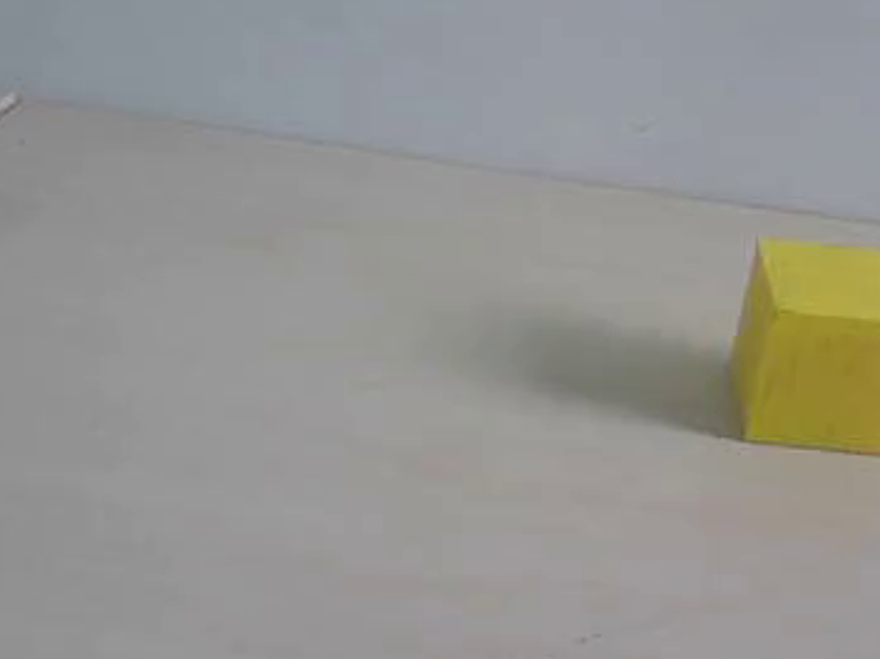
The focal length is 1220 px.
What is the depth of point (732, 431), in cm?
48.5
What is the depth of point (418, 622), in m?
0.382
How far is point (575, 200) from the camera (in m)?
0.656
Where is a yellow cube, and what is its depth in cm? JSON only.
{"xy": [831, 344], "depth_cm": 44.9}
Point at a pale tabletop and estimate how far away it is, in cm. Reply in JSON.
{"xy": [118, 520], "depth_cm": 41.0}
